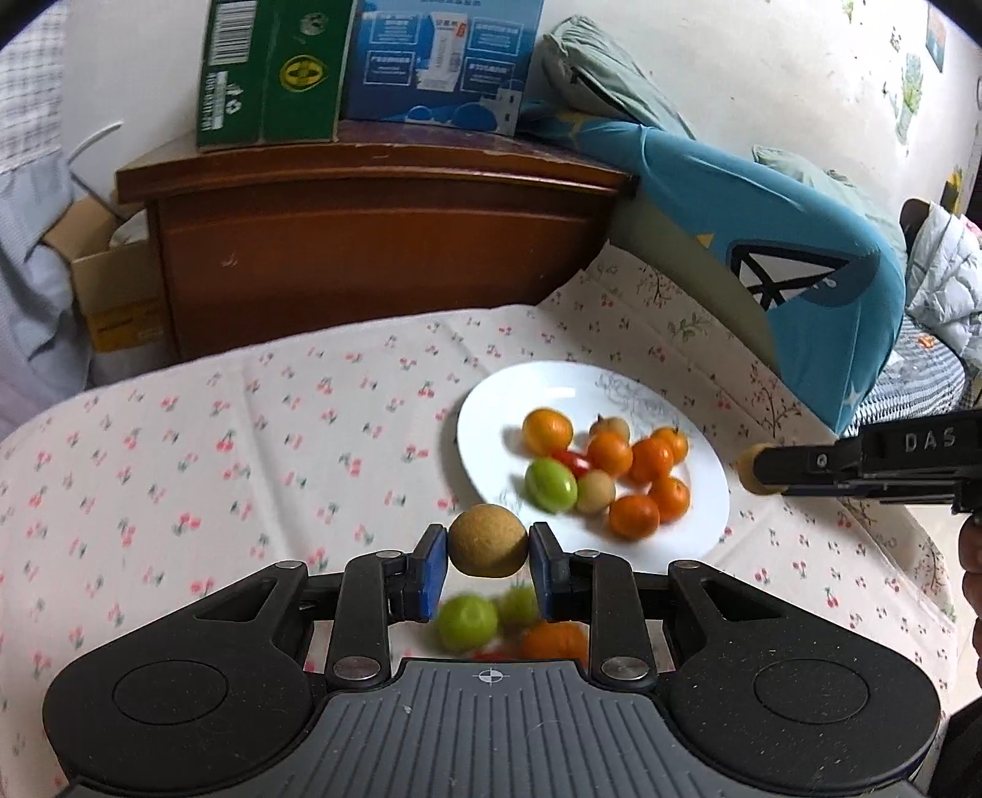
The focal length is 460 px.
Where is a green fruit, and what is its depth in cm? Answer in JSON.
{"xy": [551, 484], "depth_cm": 26.5}
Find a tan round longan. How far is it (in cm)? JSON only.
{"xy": [488, 541], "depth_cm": 13.9}
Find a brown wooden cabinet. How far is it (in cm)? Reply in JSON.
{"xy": [369, 246], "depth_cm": 37.6}
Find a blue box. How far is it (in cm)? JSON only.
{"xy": [442, 62], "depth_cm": 45.3}
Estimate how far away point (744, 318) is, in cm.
34.3
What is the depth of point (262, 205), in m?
0.308
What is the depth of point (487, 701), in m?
0.053
